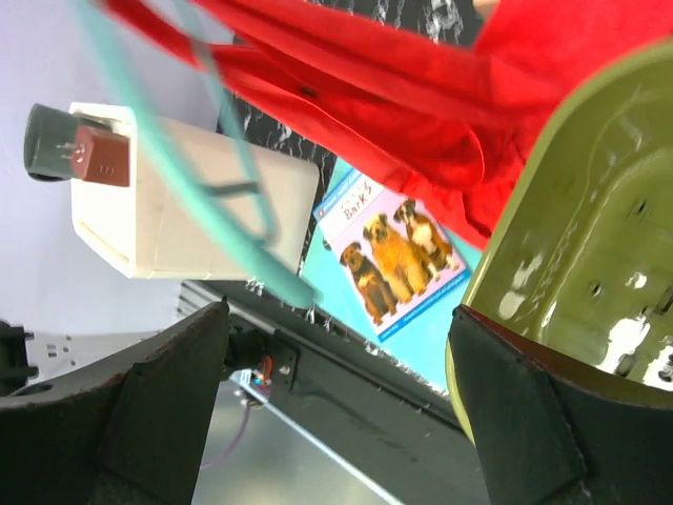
the spot at x=107, y=404 z-depth	73 mm
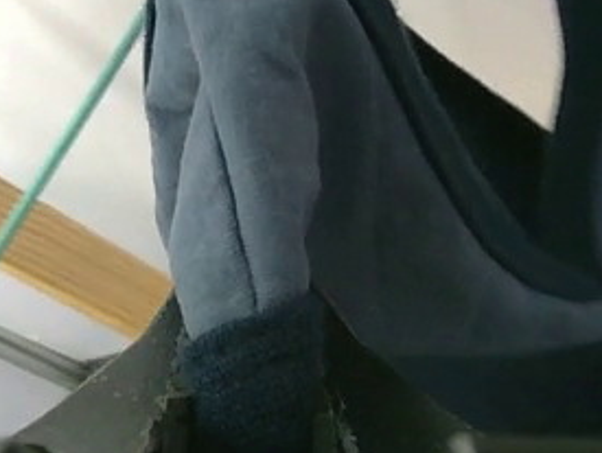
the spot at x=373, y=375 z-depth	97 mm
